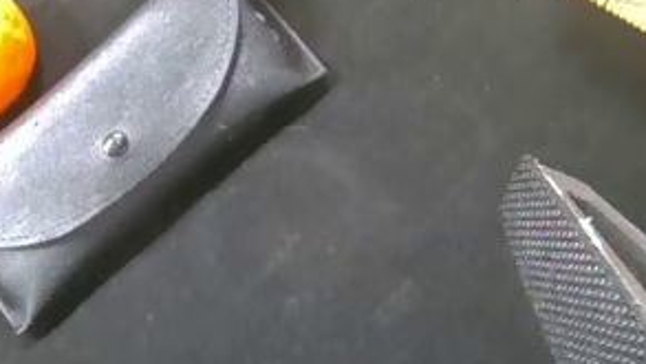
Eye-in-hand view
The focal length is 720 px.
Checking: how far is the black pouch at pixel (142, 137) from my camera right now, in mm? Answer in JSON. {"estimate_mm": 267}
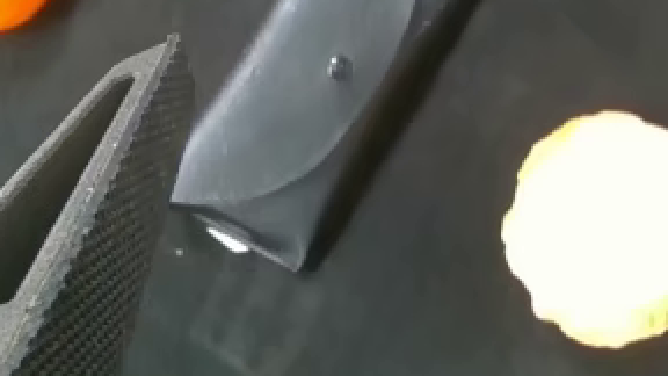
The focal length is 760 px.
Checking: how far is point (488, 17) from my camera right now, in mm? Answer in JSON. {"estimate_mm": 310}
